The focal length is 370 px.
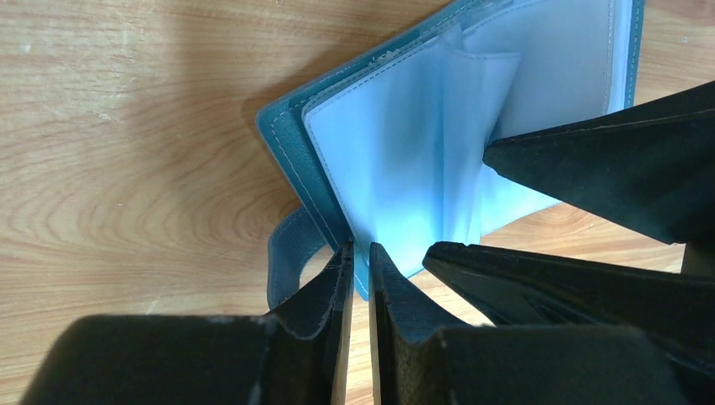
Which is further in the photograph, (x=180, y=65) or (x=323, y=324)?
(x=180, y=65)

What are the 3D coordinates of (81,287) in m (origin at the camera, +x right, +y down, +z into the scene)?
(-0.093, 0.027, 0.119)

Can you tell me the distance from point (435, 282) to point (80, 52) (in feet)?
0.54

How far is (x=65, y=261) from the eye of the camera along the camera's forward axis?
11.3 centimetres

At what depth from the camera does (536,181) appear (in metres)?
0.14

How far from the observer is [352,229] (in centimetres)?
13.8

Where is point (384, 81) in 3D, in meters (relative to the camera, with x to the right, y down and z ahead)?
(0.006, -0.039, 0.115)

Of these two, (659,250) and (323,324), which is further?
(659,250)

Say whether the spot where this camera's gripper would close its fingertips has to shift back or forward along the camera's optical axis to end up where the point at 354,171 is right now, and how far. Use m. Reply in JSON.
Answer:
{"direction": "back", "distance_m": 0.024}

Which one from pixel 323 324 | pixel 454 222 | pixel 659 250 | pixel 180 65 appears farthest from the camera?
pixel 659 250

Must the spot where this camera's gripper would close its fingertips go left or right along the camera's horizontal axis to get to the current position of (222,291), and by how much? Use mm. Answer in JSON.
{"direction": "left", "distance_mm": 54}

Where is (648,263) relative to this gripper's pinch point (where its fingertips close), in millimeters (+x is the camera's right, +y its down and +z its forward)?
(223, 27, 131)

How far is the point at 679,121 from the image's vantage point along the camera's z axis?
0.326 ft

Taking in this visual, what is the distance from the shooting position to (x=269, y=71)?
0.360 ft

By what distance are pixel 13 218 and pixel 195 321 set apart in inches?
4.28

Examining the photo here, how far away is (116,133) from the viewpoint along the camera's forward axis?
102 mm

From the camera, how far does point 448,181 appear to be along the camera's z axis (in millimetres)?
145

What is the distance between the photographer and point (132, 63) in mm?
96

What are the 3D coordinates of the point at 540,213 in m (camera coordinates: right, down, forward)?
(0.095, 0.004, 0.196)

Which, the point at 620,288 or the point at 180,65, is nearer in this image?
the point at 620,288

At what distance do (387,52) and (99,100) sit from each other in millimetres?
83

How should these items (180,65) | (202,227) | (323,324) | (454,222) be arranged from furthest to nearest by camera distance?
(454,222) > (202,227) > (180,65) > (323,324)

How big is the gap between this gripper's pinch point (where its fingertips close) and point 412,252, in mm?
24

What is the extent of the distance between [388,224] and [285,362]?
0.11m

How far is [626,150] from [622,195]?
2.1 centimetres

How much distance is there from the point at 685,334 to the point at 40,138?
0.15 meters

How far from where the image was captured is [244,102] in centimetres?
11.1
